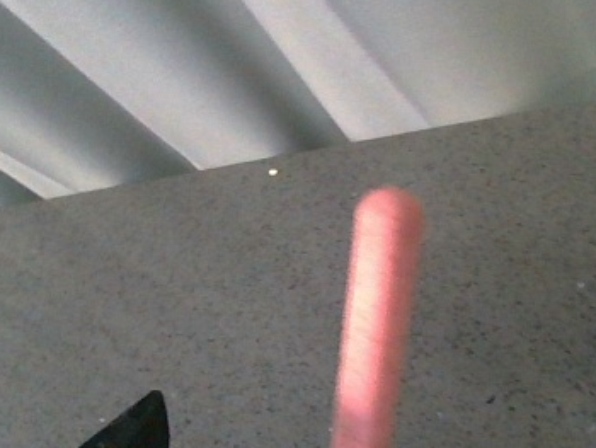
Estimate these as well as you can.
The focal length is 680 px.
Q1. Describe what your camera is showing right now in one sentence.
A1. A blurry pinkish-red rod with a rounded tip stands out over a speckled grey surface, with a pale ridged or folded surface behind it and a dark shape at the bottom left edge.

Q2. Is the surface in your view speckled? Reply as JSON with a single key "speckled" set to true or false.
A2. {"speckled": true}

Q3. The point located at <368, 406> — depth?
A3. ~0.098 metres

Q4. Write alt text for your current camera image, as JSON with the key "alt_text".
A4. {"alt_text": "Blurry pinkish-red rod with a rounded end in front of a speckled grey surface and a pale ridged backdrop"}

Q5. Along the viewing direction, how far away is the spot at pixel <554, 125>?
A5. ~0.365 metres

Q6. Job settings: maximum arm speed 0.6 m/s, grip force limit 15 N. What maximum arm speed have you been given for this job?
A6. 0.6 m/s

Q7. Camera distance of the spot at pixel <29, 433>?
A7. ~0.472 metres

